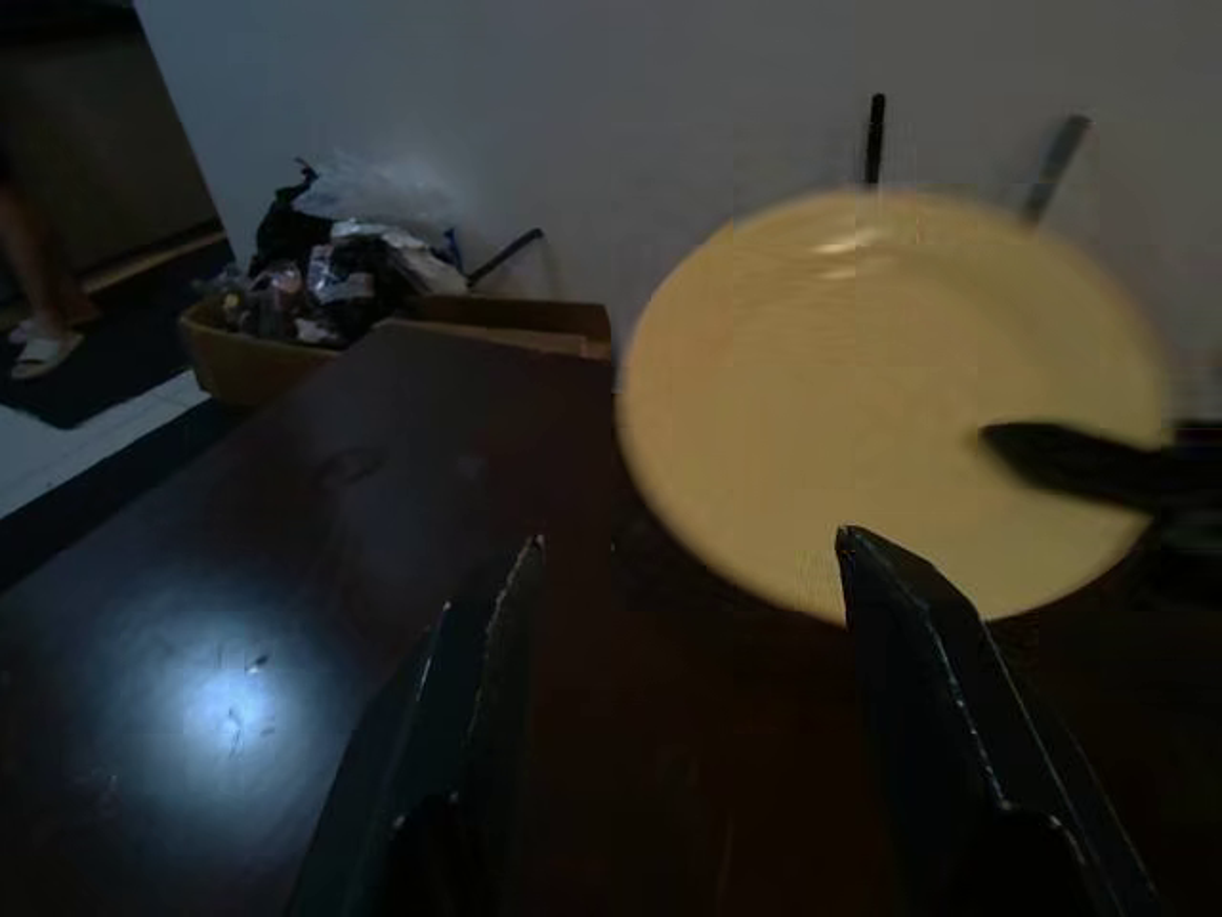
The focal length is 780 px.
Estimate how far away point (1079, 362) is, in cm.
30.2
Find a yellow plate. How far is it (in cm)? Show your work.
Location: (890, 390)
Endpoints: (617, 406), (1171, 406)
Size in pixels = 1171 - 617 = 554 px
True size ≈ 20.4 cm
Depth = focal length × true size / size in pixels = 780 × 20.4 / 554 = 28.7 cm
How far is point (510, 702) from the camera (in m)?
0.084
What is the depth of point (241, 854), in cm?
30.1
